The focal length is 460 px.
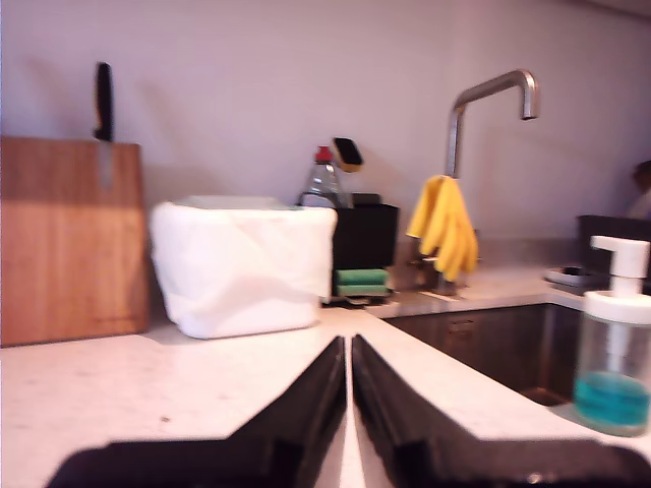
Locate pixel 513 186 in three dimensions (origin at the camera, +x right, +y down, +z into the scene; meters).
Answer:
(0.415, -0.157, 1.089)

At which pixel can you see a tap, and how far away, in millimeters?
(489,88), 775 millimeters

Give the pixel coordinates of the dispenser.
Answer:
[615,347]

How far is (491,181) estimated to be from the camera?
105.7 cm

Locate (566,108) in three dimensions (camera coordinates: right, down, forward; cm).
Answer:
(55.4, -35.2, 112.1)

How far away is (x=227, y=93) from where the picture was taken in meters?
0.756

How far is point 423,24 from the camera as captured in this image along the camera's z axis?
2.962 feet

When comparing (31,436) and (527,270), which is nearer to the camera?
(31,436)

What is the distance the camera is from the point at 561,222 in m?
1.179

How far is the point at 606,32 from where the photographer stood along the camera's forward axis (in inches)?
44.56

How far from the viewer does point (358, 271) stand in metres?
0.782

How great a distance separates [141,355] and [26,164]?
0.864 ft

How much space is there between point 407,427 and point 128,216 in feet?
1.810

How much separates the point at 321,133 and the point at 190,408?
23.67 inches

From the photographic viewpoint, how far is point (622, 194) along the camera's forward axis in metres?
1.268

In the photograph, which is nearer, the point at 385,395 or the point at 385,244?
the point at 385,395

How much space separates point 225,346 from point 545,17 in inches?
40.36

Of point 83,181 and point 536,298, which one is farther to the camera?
point 536,298

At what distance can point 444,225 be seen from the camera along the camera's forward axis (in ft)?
2.525
